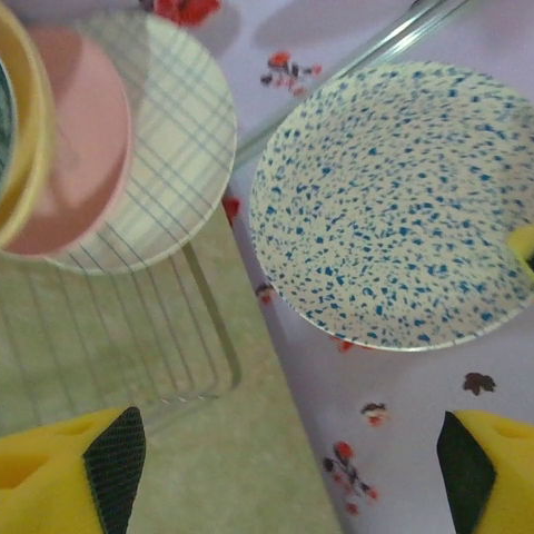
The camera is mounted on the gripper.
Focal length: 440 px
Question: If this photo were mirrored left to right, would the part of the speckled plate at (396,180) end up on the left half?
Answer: Yes

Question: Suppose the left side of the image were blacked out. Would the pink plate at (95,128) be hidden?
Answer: Yes

